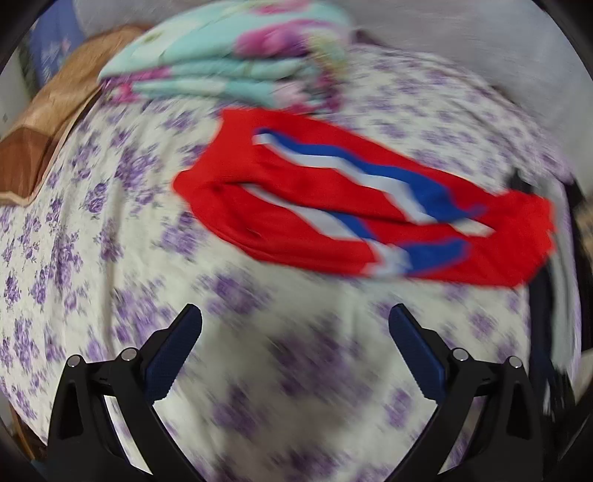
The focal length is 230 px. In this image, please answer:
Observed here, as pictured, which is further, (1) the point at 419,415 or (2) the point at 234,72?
(2) the point at 234,72

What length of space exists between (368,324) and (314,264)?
0.067m

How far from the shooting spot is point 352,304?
17.3 cm

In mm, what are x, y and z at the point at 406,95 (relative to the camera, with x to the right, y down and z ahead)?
(233, -314, 359)

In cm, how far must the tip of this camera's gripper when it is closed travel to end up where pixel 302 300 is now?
3.9

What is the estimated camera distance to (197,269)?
0.163 m

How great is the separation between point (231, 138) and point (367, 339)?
0.233 metres

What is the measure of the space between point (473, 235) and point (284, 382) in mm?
280

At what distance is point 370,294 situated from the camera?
0.591 ft

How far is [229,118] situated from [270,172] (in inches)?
3.98

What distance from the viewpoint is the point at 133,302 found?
5.56 inches

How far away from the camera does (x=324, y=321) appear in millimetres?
164

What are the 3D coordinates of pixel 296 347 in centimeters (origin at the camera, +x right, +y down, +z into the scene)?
(0.1, 7.4, 15.3)

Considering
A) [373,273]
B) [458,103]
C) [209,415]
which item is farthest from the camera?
[458,103]

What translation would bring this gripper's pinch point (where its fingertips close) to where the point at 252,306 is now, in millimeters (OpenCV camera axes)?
(-30, 10, 30)

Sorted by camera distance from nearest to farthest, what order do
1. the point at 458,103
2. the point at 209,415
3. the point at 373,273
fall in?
the point at 209,415, the point at 373,273, the point at 458,103

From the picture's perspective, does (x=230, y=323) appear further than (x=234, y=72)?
No

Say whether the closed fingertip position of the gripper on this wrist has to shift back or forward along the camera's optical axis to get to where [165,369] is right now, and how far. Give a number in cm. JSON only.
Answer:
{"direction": "back", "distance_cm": 6.5}

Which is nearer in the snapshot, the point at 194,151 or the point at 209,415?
the point at 209,415

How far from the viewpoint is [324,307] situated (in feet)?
0.553

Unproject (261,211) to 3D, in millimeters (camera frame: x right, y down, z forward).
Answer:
(-28, -28, 190)

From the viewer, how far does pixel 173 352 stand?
0.074 meters

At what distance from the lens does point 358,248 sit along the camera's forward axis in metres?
0.183

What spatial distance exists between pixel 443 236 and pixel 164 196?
0.949 ft

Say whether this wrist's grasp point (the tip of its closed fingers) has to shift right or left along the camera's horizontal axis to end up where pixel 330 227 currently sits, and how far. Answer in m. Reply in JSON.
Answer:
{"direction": "right", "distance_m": 0.031}

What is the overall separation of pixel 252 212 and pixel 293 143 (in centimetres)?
9.6

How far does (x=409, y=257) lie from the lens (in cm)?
19.7
